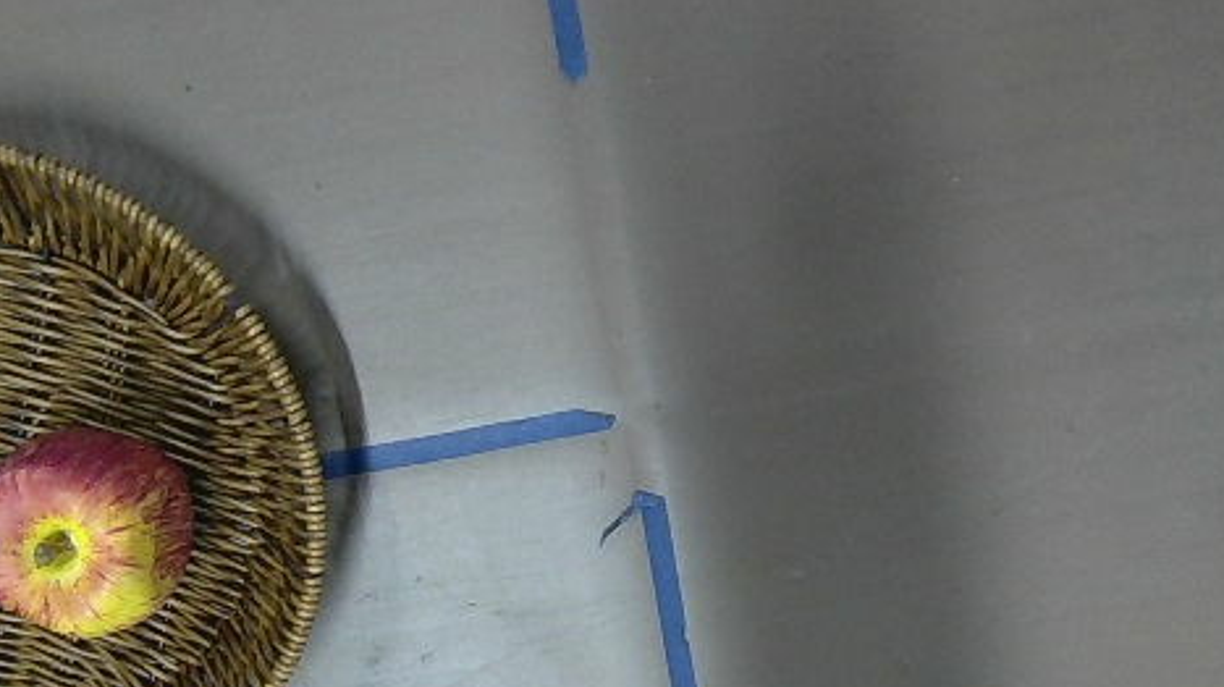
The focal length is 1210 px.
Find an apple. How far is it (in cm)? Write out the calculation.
Position in the image: (82, 523)
Opposite edges: (34, 622), (127, 437)
Span in the image = √((127 − 34)² + (622 − 437)²) = 207 px
True span ≈ 6.9 cm
Distance from the camera = focal length × true span / span in the image = 1210 × 6.9 / 207 = 40.3 cm
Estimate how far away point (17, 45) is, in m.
0.422
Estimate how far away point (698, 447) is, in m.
0.457
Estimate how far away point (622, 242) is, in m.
0.438
